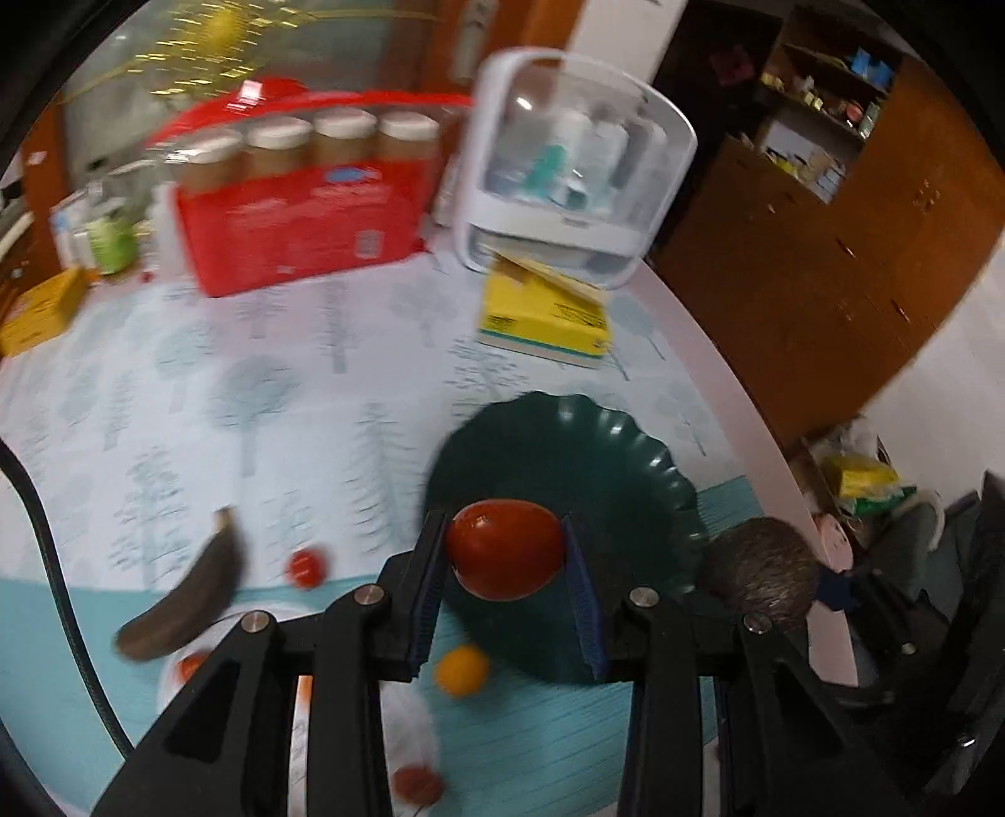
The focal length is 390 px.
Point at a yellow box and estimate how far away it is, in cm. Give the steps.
Position in the image: (544, 314)
Opposite edges: (482, 297), (609, 326)
Size in pixels = √((609 − 482)² + (326 − 297)²) = 130 px
Real size ≈ 13.0 cm
Distance from the camera = focal length × real size / size in pixels = 390 × 13.0 / 130 = 39.0 cm
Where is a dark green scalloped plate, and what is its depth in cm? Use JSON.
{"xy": [596, 452], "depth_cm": 33.3}
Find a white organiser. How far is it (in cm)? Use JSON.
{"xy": [564, 171], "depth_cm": 38.0}
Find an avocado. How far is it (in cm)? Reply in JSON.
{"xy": [760, 572], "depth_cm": 10.8}
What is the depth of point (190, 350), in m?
0.293
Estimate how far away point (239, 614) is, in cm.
19.4
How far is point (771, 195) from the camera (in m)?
1.204
